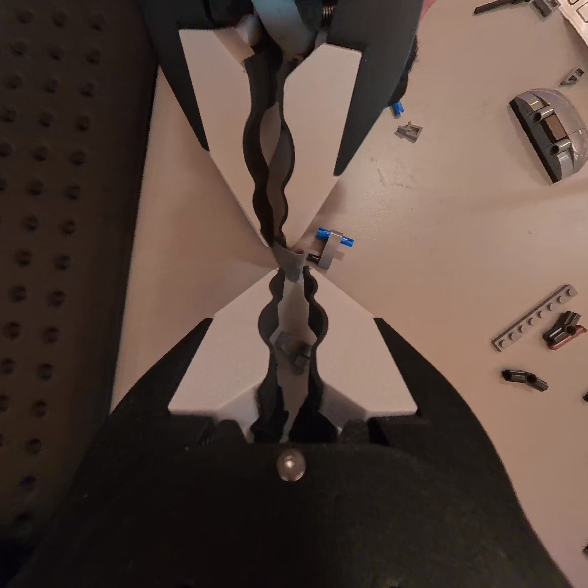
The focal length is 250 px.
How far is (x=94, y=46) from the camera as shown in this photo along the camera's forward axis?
0.155 metres

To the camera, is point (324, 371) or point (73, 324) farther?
point (73, 324)

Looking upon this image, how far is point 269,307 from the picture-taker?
0.101m

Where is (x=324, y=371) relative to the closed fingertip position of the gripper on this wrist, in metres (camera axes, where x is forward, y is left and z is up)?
(-0.079, -0.009, -0.038)

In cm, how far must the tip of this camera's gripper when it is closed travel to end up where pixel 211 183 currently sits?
8.7

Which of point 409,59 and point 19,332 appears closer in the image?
point 409,59

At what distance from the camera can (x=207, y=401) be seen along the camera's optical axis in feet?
0.213

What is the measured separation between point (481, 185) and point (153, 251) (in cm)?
23.1

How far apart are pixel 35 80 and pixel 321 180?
195mm

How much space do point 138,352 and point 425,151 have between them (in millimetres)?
241

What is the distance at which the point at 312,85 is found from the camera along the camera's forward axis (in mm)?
87

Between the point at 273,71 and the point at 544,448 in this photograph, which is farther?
the point at 544,448

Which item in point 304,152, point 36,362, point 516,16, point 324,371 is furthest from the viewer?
point 516,16

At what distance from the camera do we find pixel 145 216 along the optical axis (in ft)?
0.562

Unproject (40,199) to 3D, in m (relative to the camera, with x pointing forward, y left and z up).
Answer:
(0.151, 0.155, 0.058)

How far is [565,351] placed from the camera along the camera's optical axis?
0.165 m

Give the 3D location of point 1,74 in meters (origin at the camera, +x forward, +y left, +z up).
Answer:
(0.154, 0.182, 0.136)

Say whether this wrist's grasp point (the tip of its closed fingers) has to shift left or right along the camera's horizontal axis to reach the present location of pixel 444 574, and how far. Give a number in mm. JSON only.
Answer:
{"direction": "right", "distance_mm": 22}

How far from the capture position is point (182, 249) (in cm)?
17.0

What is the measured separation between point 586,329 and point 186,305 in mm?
264

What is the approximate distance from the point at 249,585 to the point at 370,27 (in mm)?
131

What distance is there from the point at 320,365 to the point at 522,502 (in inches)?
7.89

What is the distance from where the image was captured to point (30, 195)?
0.151 metres

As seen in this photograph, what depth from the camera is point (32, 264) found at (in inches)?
5.87

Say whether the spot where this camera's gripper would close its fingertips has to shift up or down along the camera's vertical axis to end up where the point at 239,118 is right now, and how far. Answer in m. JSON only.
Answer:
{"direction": "up", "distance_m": 0.058}

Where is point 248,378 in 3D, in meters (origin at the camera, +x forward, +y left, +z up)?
(0.071, 0.013, -0.024)

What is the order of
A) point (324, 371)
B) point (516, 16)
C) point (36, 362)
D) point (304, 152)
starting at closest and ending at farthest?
point (324, 371), point (304, 152), point (36, 362), point (516, 16)
